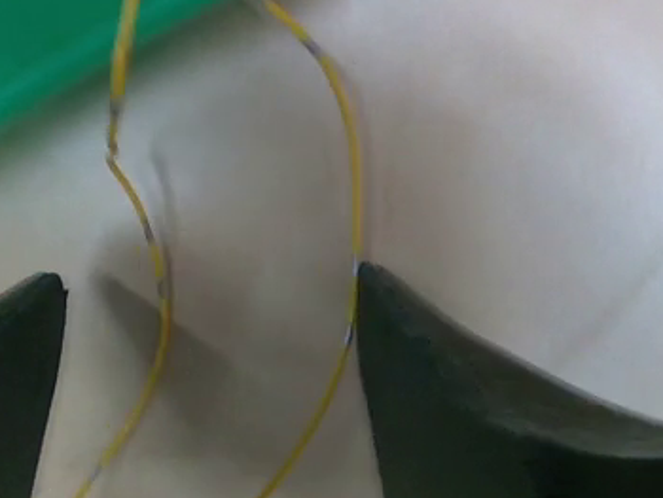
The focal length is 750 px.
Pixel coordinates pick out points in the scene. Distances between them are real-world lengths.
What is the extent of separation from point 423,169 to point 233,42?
4.5cm

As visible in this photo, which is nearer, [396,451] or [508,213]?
[396,451]

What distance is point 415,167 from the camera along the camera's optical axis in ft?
0.49

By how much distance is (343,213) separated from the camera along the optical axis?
0.15 meters

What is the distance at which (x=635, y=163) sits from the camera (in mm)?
147

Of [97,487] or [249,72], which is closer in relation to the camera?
[249,72]

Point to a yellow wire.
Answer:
(127, 53)

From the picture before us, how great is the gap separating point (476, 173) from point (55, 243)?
9.1 centimetres

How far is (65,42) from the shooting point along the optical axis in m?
0.12

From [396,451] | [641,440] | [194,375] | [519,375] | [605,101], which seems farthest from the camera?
[194,375]

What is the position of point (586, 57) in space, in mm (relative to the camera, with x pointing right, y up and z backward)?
(47, 36, -143)

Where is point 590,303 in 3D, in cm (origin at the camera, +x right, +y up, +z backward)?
(5.0, -1.0, -15.4)

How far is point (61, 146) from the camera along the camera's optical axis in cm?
15.5

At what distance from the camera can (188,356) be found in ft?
0.54

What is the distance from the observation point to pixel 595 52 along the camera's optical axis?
142 millimetres

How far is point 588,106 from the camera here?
14.5 cm

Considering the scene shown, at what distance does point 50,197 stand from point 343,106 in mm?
67

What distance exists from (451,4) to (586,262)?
56 mm
